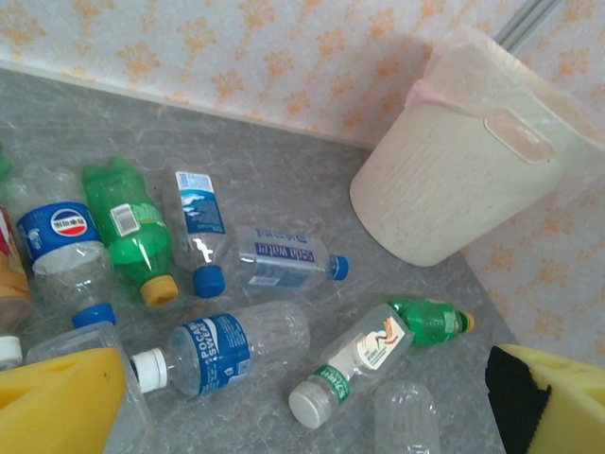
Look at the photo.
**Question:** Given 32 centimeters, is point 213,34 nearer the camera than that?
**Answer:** No

